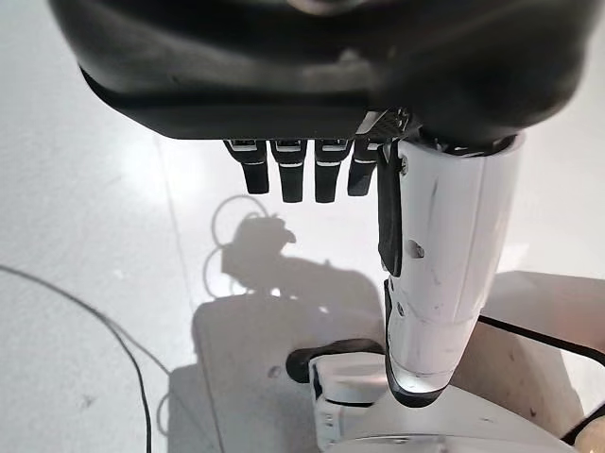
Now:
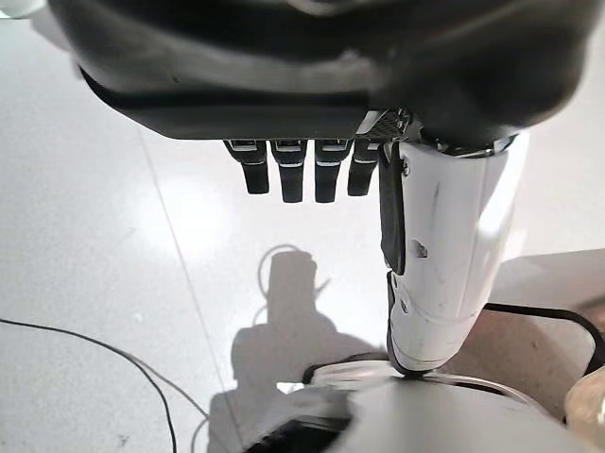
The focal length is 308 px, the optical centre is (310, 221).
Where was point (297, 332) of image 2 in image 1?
[287, 314]
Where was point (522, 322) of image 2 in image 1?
[503, 335]
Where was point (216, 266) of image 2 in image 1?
[210, 232]
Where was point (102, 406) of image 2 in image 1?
[67, 362]
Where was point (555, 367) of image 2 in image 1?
[529, 382]
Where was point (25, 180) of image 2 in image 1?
out of view
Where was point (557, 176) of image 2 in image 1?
[569, 197]
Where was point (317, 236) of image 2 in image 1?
[322, 218]
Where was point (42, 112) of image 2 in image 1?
out of view
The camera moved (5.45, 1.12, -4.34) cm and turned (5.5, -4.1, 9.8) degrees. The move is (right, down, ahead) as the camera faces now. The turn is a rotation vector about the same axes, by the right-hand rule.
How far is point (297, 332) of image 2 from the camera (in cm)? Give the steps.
Match in image 1: (287, 314)
Lens distortion: small
Without the rotation = (287, 314) rotated by (-5.5, 4.1, -9.8) degrees = (328, 348)
Parallax in x = 328 − 297 = 31 px
Pixels from centre = 328 − 310 = 18 px
Depth = (focal length × move right − pixels from centre × move ahead) ÷ parallax = (308 × 5.45 − 18 × (-4.34)) ÷ 31 = (1678.6 − (-78.12)) ÷ 31 = 1756.72 ÷ 31 = 56.7 cm
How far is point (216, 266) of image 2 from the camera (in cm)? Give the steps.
Match in image 1: (210, 232)
Lens distortion: small
Without the rotation = (210, 232) rotated by (-5.5, 4.1, -9.8) degrees = (239, 276)
Parallax in x = 239 − 216 = 23 px
Pixels from centre = 239 − 310 = -71 px
Depth = (focal length × move right − pixels from centre × move ahead) ÷ parallax = (308 × 5.45 − (-71) × (-4.34)) ÷ 23 = (1678.6 − 308.14) ÷ 23 = 1370.46 ÷ 23 = 59.6 cm
